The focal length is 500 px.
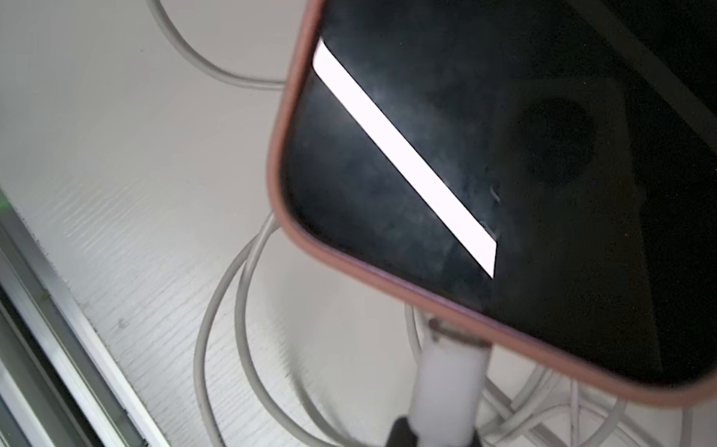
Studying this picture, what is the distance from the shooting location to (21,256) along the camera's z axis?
31.0 cm

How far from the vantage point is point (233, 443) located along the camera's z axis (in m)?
0.28

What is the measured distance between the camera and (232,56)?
30.7 cm

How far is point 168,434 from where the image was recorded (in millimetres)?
288

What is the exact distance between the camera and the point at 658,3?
6.4cm

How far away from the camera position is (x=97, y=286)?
30.2 cm

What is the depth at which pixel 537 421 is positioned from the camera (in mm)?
258

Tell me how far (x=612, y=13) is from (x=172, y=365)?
0.28m

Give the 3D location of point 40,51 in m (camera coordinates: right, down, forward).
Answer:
(-0.186, -0.098, 0.324)

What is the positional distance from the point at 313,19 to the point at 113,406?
0.27 meters

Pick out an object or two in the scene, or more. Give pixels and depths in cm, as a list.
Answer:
- phone (597, 31): 6.7 cm

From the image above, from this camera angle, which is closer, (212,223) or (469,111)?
(469,111)

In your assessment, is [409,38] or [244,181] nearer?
[409,38]

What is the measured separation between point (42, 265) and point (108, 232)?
37 mm

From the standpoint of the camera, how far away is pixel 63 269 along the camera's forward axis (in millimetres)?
306

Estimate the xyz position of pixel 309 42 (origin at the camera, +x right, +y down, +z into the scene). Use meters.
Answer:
(-0.008, -0.028, 0.081)

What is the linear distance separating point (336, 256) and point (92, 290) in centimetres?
26.2

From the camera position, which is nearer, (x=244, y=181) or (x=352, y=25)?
(x=352, y=25)
